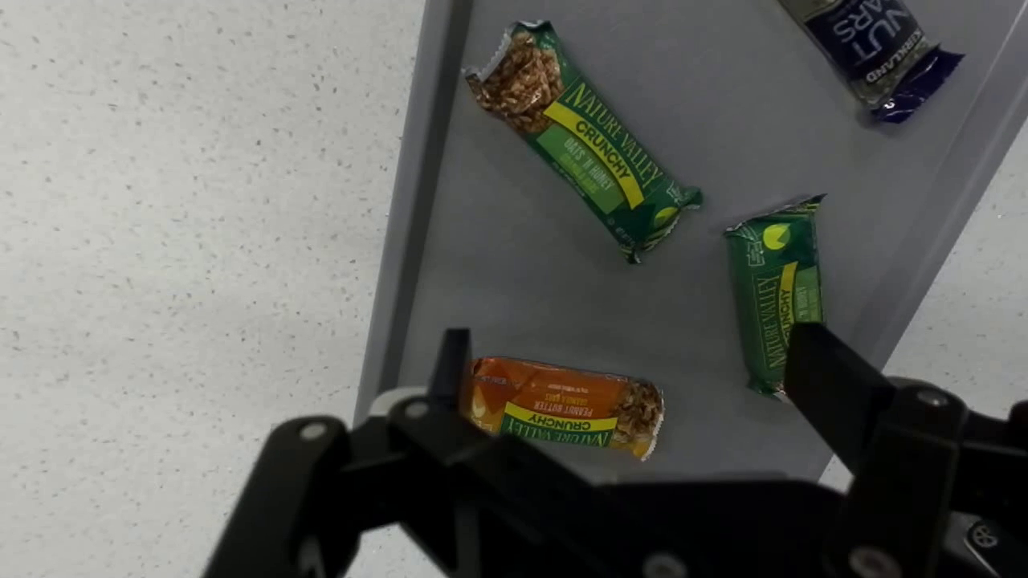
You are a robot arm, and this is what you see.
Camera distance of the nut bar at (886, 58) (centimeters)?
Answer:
approximately 27.7cm
